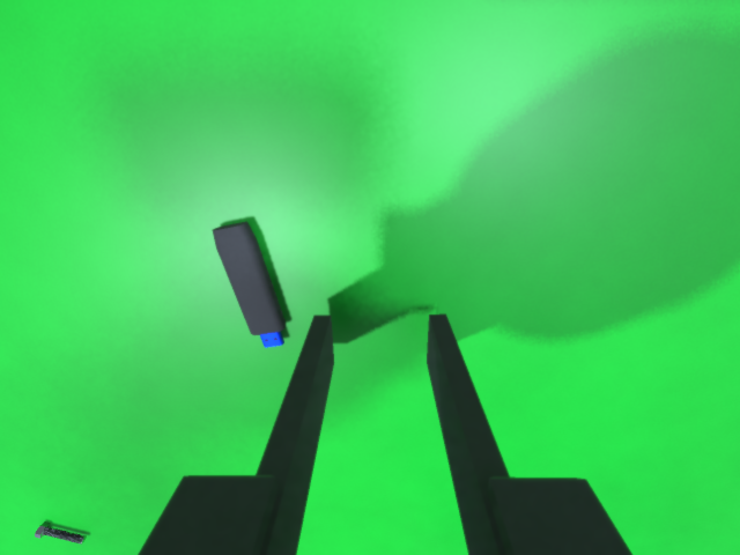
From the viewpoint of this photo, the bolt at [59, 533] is 19 cm away.
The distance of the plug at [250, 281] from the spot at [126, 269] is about 5 cm.
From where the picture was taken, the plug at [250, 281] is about 12 cm away.
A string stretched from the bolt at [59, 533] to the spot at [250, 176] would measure 24 cm.
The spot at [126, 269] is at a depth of 12 cm.
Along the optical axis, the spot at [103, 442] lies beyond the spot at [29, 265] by 4 cm.
